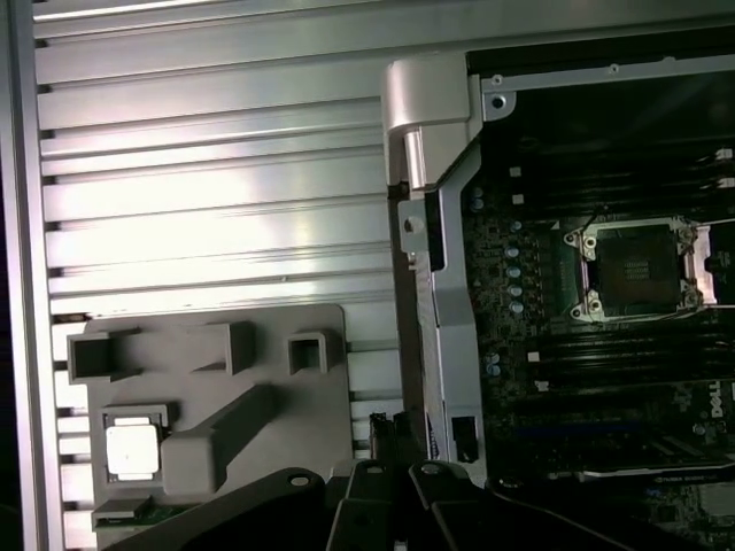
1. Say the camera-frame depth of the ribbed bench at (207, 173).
37.8 cm.
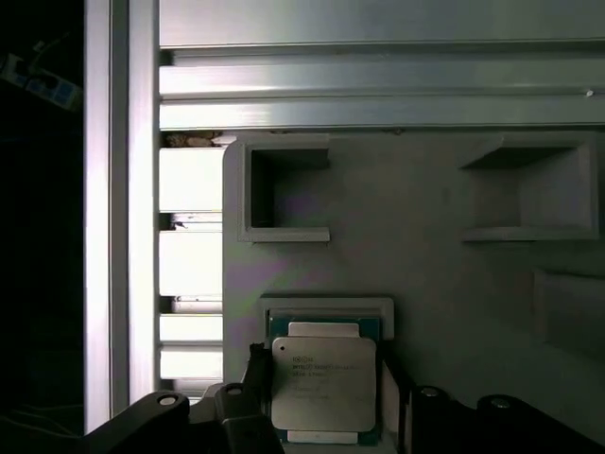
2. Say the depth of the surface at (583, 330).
14.1 cm.
